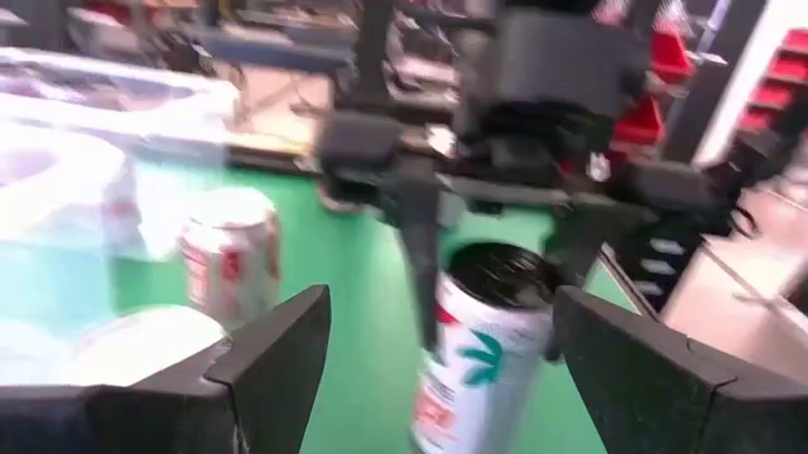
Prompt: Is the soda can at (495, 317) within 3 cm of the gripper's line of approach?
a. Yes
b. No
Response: b. No

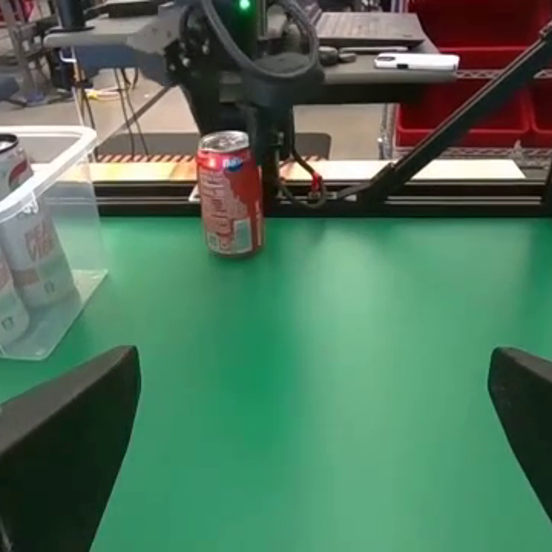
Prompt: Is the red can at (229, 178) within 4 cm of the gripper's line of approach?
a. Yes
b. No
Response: b. No

